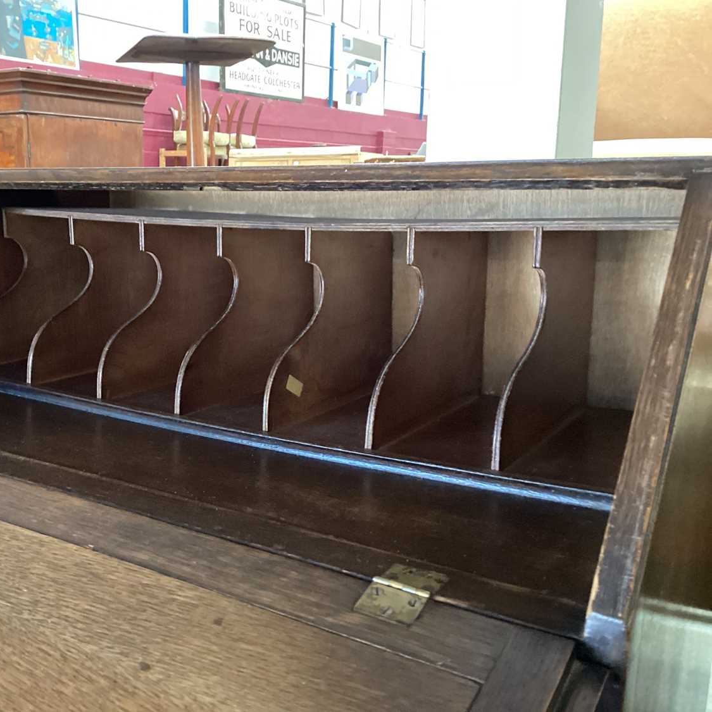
Any idea how wide the brass hinge plate at (400, 593) is, in mm?
Answer:
40 mm
In this picture, how far from the camera is the brass hinge plate at (400, 593), in mm?
Answer:
799 mm
How long is it, the shaped wooden divider at (552, 347), in mm?
Answer:
212 mm
